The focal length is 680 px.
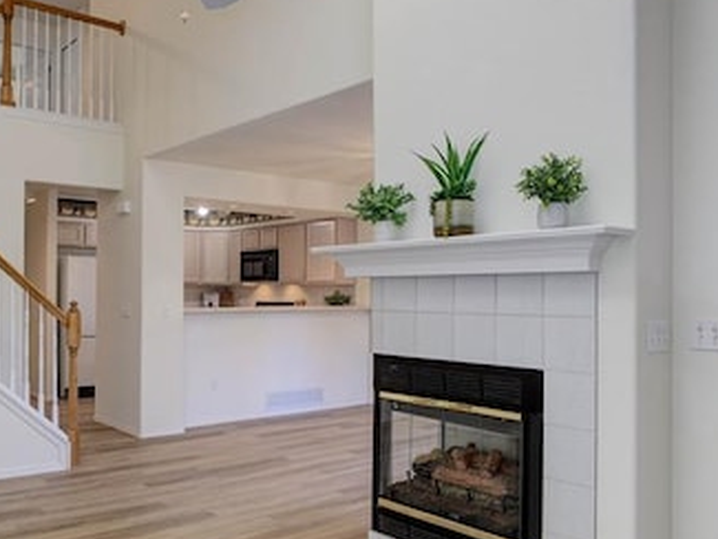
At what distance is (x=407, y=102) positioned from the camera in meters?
3.26

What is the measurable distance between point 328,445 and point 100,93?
3766mm

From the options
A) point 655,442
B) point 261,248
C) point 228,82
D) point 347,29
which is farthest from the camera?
point 261,248

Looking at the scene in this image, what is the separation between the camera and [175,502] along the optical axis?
12.8ft

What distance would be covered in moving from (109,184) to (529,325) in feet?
14.4

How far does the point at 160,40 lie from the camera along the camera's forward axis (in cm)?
565

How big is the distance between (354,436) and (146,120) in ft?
10.9

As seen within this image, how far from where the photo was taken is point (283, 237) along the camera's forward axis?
936 cm

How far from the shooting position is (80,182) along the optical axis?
5702 mm

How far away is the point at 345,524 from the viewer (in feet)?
12.1

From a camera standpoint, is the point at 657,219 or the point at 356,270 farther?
the point at 356,270

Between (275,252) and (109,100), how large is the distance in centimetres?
375

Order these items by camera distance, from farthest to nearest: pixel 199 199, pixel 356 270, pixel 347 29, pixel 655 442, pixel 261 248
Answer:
pixel 261 248 > pixel 199 199 > pixel 347 29 > pixel 356 270 > pixel 655 442

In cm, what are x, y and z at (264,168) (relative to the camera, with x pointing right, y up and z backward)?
(-92, 94, -631)

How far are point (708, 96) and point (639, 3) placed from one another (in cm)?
42

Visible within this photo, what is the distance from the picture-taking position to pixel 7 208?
5.29 metres

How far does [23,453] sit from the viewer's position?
4343 millimetres

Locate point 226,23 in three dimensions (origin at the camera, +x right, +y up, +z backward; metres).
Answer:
(-1.01, 1.84, -5.04)

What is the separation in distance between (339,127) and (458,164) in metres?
2.13

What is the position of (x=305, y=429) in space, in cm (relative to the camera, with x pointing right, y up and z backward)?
(-52, -149, -623)

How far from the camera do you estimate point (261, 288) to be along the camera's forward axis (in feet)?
31.7

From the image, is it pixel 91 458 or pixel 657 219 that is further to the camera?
pixel 91 458

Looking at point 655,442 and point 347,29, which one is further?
point 347,29
